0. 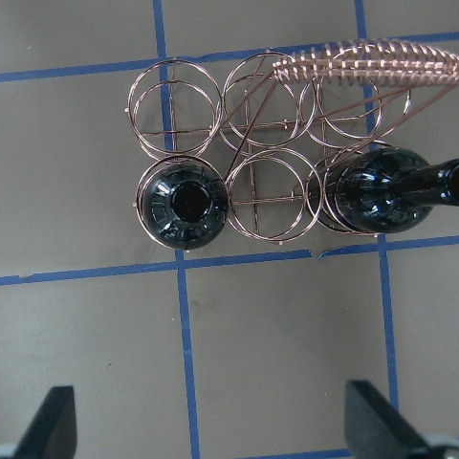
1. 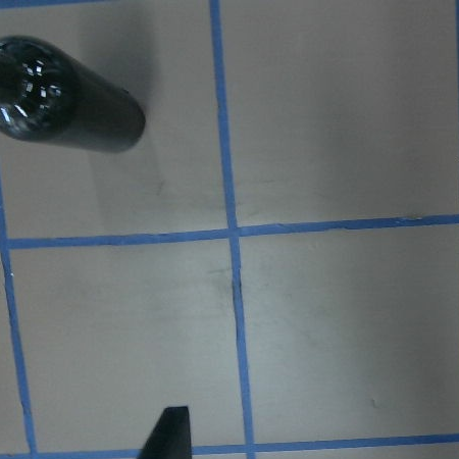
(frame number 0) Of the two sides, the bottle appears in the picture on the right.
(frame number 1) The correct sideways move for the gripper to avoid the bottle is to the right.
